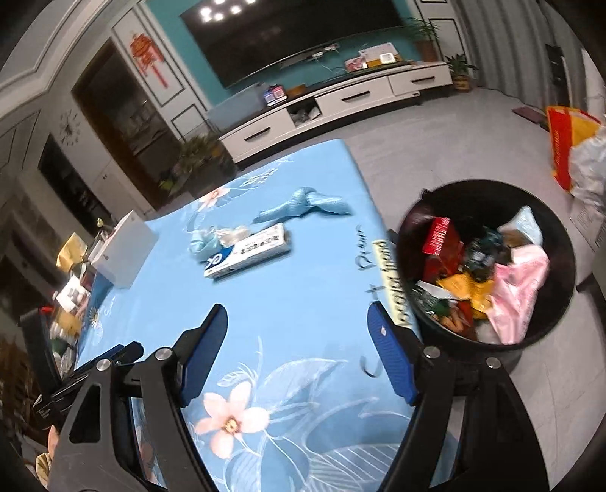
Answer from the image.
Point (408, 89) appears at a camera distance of 4.6 ft.
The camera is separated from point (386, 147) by 4.0 ft.
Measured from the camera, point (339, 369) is 0.6 ft away.
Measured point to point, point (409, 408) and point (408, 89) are 6.6 ft apart.
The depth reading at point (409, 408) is 0.4 ft.
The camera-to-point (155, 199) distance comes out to 8.6 ft.
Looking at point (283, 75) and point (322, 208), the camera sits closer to point (322, 208).
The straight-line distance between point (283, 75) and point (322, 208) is 6.2 ft.
